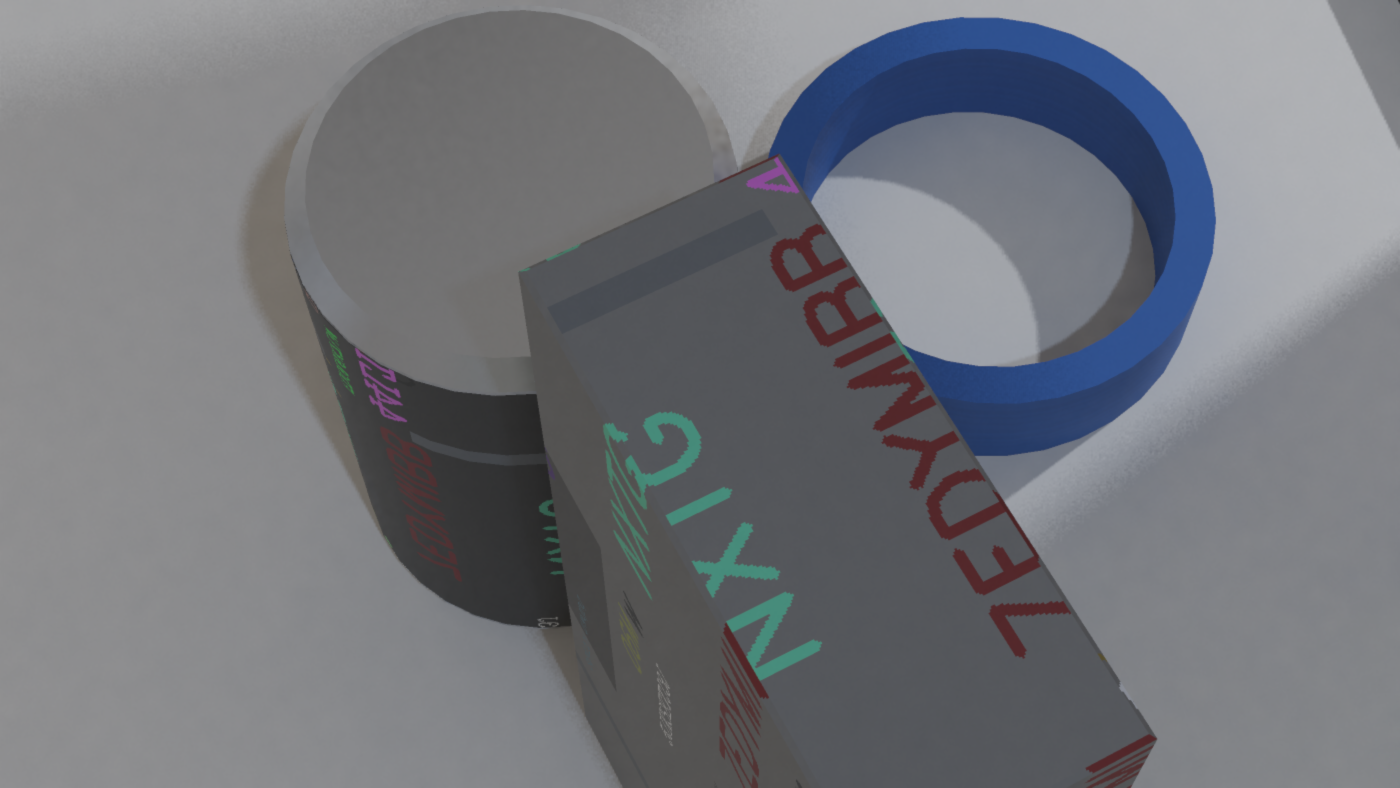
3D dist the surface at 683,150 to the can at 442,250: 42mm
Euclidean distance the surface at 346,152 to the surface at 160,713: 133mm
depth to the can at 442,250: 363mm
